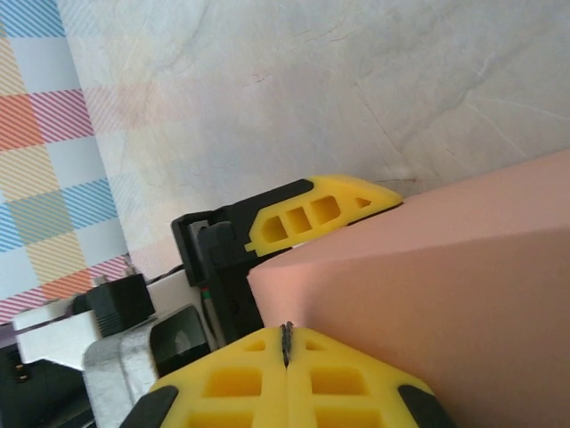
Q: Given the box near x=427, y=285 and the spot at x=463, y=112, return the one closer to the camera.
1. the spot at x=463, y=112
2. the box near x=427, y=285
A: 2
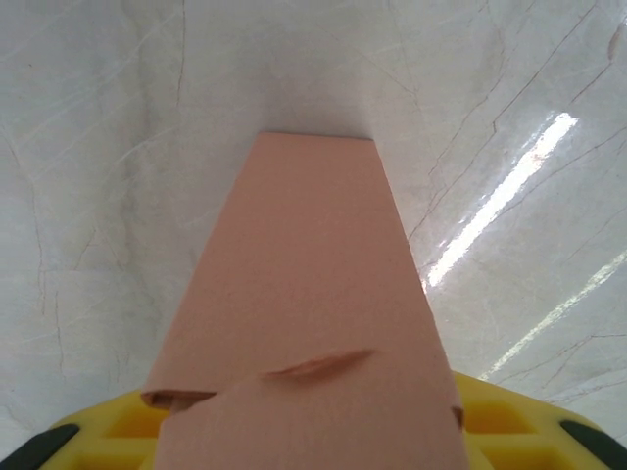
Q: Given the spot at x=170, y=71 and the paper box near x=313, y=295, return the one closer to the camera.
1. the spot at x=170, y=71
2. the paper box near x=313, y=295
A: 2
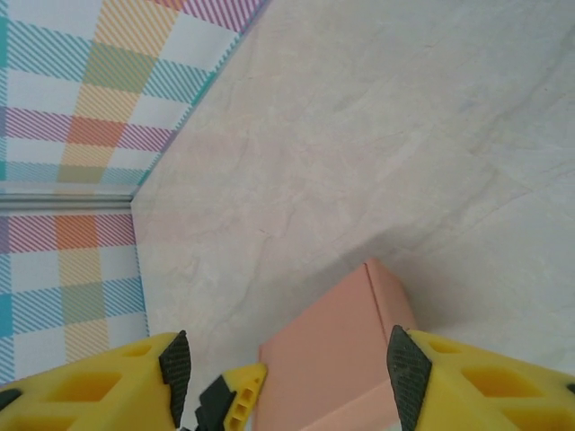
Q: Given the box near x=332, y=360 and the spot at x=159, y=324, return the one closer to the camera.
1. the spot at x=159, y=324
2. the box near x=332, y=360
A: 2
